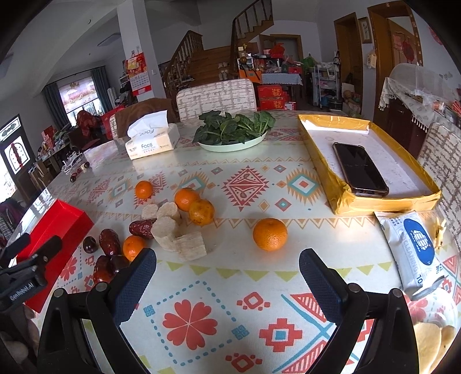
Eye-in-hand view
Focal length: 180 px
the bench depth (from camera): 79.9 cm
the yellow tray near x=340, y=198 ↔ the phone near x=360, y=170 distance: 12.0 cm
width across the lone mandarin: 3.6 cm
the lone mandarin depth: 16.6 cm
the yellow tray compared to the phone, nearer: the yellow tray
